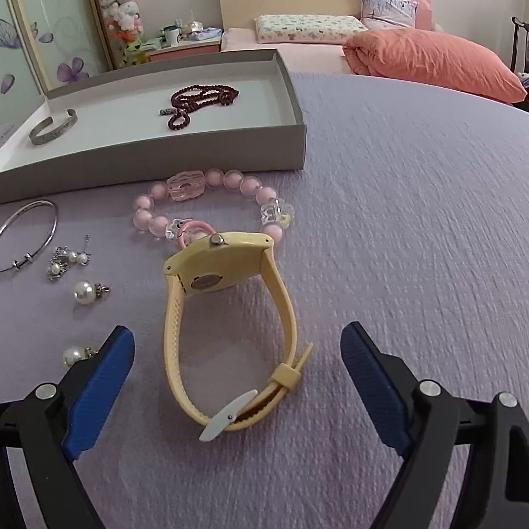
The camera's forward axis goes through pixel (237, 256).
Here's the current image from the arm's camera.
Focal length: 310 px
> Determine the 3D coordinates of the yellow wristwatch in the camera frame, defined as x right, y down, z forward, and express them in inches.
-0.3, 0.2, 4.8
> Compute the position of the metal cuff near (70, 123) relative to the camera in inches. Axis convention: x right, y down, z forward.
-7.6, -5.6, 11.5
